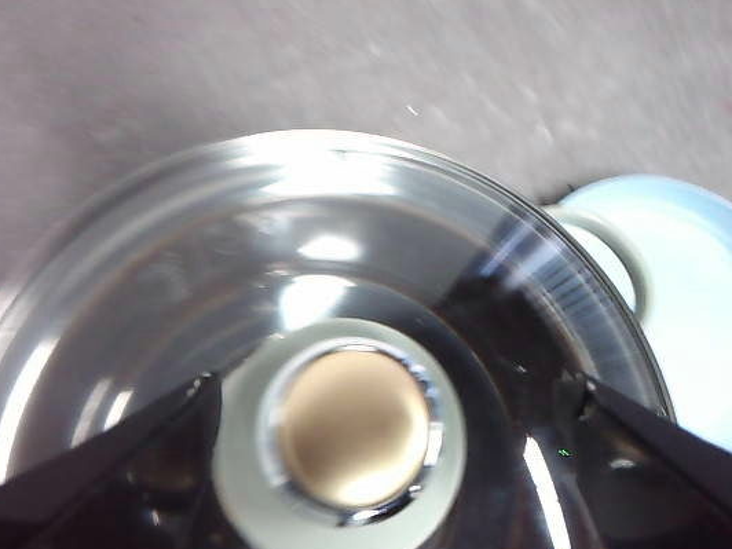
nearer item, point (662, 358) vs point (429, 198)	Point (429, 198).
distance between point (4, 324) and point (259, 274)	10.1 centimetres.
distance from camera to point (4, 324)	20.8 centimetres.
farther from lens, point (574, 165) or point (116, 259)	Point (574, 165).
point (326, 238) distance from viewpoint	27.7 centimetres.
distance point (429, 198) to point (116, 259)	12.5 centimetres.
